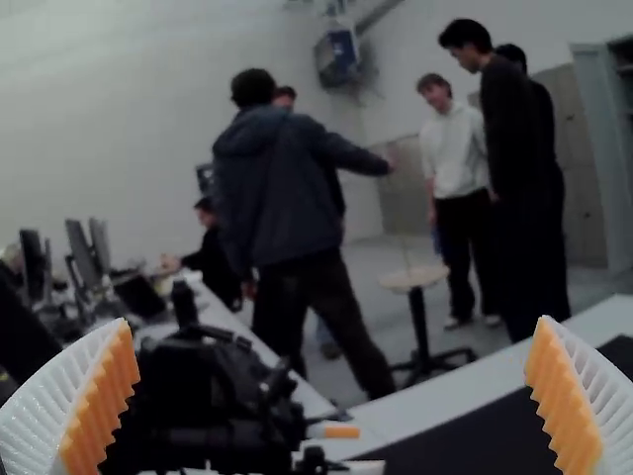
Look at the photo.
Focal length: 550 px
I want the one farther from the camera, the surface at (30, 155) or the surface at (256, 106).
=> The surface at (30, 155).
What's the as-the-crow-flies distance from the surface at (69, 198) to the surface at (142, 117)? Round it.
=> 131 centimetres.
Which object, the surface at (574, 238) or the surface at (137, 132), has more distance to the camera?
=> The surface at (137, 132).
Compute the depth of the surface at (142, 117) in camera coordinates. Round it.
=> 596 centimetres.
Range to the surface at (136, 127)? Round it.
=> 592 centimetres.
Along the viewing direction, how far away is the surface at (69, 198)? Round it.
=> 545 centimetres.
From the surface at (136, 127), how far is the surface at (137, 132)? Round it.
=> 6 centimetres.
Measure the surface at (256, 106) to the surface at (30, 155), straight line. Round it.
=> 409 centimetres.
